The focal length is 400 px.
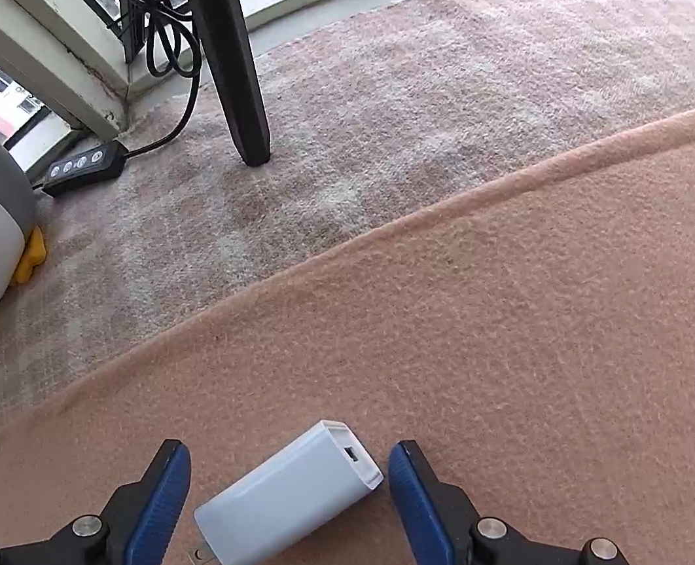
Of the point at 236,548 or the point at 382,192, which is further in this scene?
the point at 382,192

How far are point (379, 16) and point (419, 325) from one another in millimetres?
184

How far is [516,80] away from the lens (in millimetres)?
164

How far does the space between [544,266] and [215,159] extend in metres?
0.150

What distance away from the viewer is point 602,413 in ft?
0.359

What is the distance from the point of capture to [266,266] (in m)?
0.155

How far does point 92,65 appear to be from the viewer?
7.20 inches

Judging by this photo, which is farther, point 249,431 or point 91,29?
point 91,29

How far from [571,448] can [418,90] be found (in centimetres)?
15.8

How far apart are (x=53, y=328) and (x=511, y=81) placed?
0.858 ft

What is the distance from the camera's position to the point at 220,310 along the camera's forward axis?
0.490 feet

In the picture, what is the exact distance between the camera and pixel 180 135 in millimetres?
195

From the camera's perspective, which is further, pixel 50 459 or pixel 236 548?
pixel 50 459

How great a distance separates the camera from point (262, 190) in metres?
0.167

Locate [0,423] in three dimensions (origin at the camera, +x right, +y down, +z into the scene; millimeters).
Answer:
(-201, 76, 160)

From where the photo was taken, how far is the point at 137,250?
17.4 cm

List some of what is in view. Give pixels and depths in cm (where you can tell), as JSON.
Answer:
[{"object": "cable remote", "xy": [84, 164]}, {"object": "tripod leg", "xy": [231, 52], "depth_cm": 13.6}, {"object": "white USB charger", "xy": [290, 497], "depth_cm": 8.8}]

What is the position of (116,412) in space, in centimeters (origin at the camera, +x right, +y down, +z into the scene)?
(-9.7, 5.3, 14.4)
